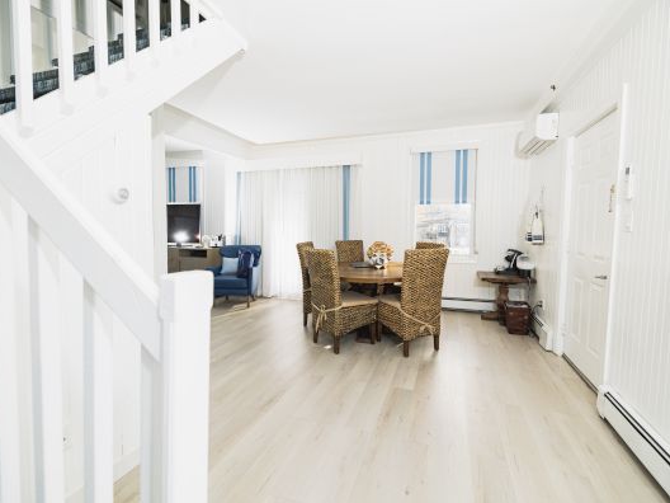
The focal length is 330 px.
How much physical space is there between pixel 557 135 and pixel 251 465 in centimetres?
382

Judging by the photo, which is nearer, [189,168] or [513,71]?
[513,71]

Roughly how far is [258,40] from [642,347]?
3.24m

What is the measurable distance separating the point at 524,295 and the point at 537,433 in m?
2.79

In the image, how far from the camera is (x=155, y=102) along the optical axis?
1702 mm

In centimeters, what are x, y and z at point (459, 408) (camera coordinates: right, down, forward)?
(83, 105, 222)

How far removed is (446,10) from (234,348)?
328cm

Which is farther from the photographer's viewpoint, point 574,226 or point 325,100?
point 325,100

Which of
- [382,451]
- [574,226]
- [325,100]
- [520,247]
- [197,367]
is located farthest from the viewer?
[520,247]

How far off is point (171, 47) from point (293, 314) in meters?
3.47

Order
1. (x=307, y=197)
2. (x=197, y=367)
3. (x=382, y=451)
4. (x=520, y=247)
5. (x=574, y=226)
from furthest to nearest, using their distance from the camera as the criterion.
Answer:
1. (x=307, y=197)
2. (x=520, y=247)
3. (x=574, y=226)
4. (x=382, y=451)
5. (x=197, y=367)

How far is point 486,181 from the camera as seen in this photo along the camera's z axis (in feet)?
15.0

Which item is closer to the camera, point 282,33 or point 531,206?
point 282,33

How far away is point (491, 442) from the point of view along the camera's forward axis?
1866 millimetres

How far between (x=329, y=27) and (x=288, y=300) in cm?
404

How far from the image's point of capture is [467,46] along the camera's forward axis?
2617mm

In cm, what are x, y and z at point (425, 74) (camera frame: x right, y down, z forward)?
(84, -165, 309)

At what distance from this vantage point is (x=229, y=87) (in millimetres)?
3413

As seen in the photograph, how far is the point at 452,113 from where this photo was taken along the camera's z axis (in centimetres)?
410

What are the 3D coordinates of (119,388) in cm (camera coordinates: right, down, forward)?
(-104, 66, 158)

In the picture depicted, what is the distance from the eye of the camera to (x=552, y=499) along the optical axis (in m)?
1.48

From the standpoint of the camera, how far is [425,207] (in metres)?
4.96

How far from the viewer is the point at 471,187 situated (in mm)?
4696
